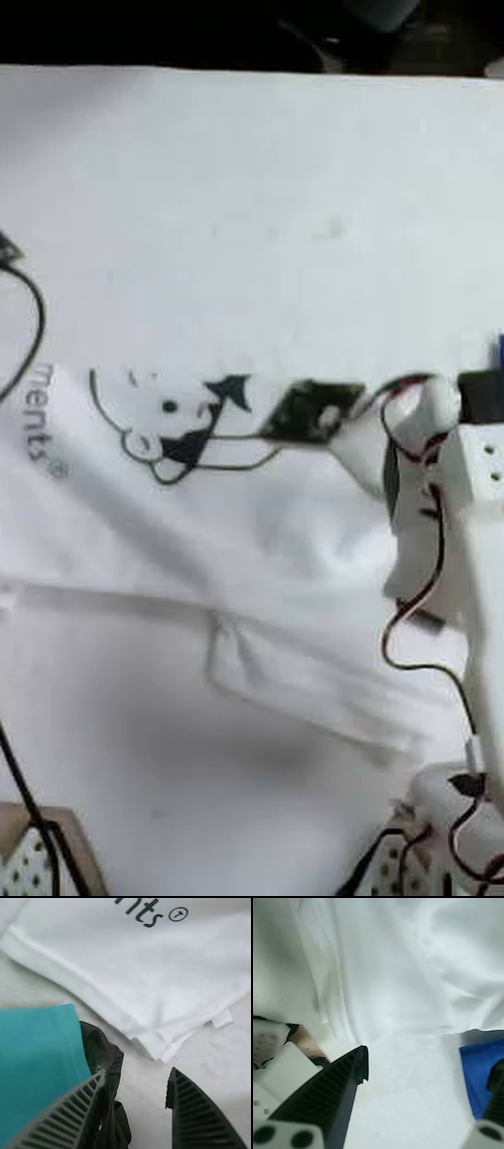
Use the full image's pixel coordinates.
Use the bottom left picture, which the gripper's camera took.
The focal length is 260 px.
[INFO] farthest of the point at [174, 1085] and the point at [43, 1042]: The point at [43, 1042]
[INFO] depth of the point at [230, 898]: 0.17 m
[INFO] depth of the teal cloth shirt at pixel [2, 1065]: 0.16 m
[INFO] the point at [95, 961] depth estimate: 0.19 m
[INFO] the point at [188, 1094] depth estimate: 0.11 m
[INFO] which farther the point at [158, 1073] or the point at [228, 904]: The point at [158, 1073]
